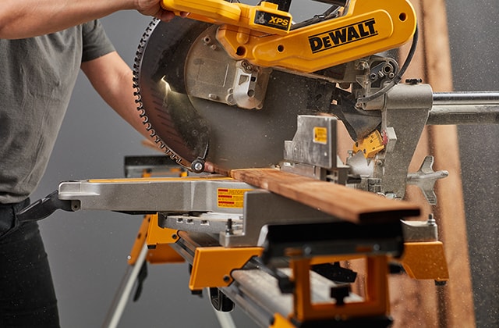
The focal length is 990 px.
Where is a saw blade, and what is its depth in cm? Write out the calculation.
Location: (210, 118)
Endpoints: (134, 69), (291, 137)
Size in the image = √((291 − 134)² + (137 − 69)²) = 171 px
Actual size ≈ 29.6 cm
Depth = focal length × actual size / size in the image = 990 × 29.6 / 171 = 171.4 cm
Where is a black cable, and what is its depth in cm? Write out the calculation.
Location: (398, 74)
Endpoints: (362, 103), (417, 26)
Size in the image = √((417 − 362)² + (103 − 26)²) = 95 px
Actual size ≈ 15.6 cm
Depth = focal length × actual size / size in the image = 990 × 15.6 / 95 = 162.6 cm
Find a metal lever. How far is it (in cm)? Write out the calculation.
Location: (44, 208)
Endpoints: (17, 217), (71, 201)
Size in the image = √((71 − 17)² + (217 − 201)²) = 56 px
Actual size ≈ 9.2 cm
Depth = focal length × actual size / size in the image = 990 × 9.2 / 56 = 162.6 cm
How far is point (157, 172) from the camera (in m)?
2.46
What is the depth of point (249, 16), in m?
1.58
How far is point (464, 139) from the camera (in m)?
2.29
